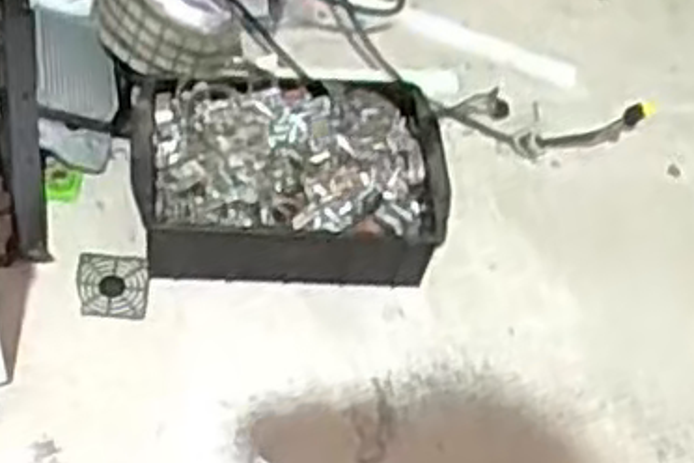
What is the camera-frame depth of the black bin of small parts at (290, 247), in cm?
94.7
